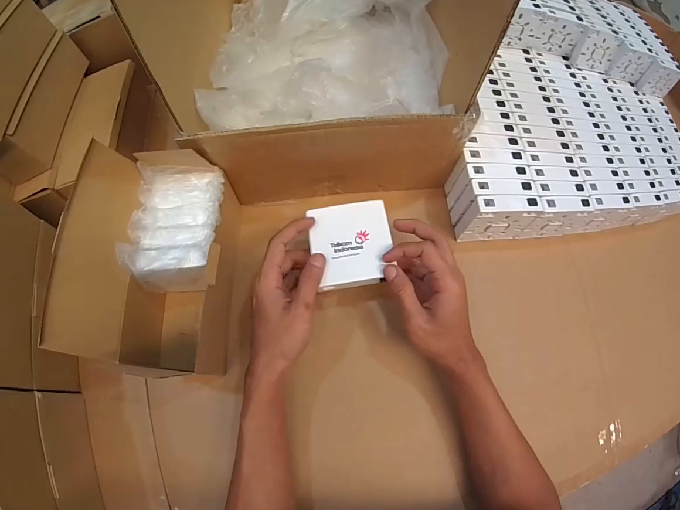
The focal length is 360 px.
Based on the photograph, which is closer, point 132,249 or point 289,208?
point 132,249

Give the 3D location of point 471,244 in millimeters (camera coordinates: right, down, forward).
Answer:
(171, -14, 447)

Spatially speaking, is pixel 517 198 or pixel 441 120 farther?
pixel 517 198

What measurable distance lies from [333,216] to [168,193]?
0.584ft

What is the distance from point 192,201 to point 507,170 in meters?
0.355

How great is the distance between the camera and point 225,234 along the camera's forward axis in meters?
0.432

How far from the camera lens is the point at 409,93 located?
43.6 centimetres

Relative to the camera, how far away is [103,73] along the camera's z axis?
411mm

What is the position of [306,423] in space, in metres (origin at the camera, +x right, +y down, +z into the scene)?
(-0.038, 0.186, 0.368)

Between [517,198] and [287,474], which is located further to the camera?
[517,198]

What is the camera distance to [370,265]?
14.17 inches

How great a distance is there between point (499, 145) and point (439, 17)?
0.582 feet

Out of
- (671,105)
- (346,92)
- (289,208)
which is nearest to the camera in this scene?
(346,92)

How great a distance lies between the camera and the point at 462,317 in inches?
13.33

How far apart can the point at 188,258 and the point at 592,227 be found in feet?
1.775

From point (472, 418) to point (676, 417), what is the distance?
0.478 m

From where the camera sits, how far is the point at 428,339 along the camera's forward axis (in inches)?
12.78

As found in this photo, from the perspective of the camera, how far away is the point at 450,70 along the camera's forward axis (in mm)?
366

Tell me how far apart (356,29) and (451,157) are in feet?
0.712

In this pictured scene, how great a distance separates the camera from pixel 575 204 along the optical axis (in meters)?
0.377

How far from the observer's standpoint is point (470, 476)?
32.4cm

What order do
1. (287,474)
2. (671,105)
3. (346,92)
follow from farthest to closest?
1. (671,105)
2. (346,92)
3. (287,474)

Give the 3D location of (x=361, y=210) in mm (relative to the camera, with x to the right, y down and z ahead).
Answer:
(23, -47, 382)
